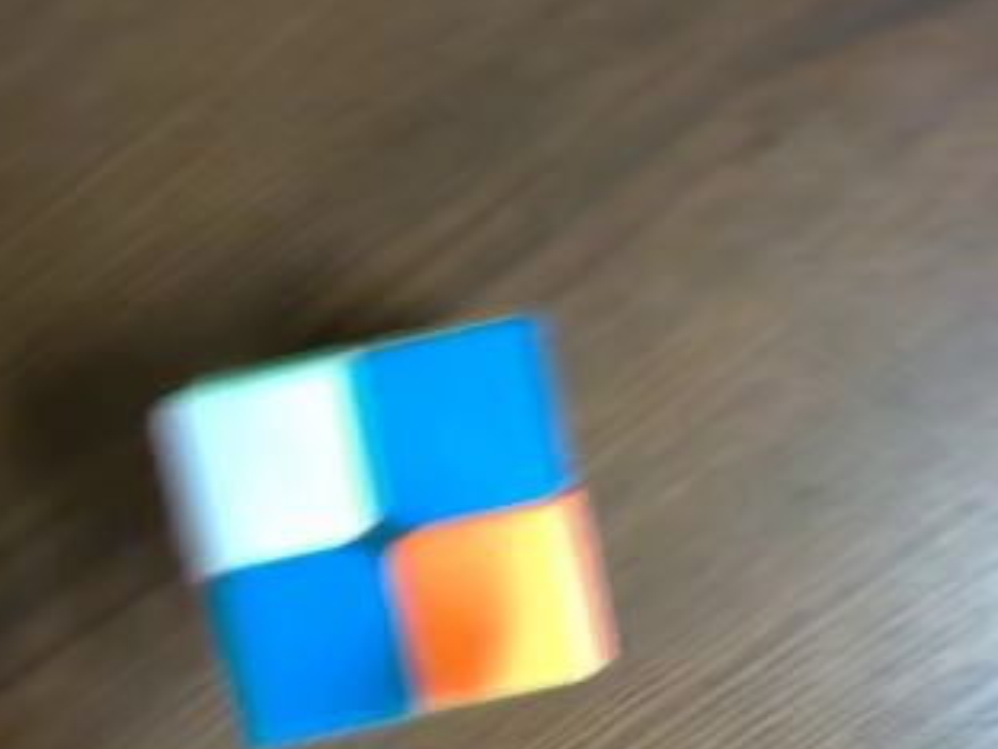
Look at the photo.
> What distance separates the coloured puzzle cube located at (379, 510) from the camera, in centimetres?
13.9 centimetres
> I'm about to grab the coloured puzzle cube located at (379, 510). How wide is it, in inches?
2.1 inches
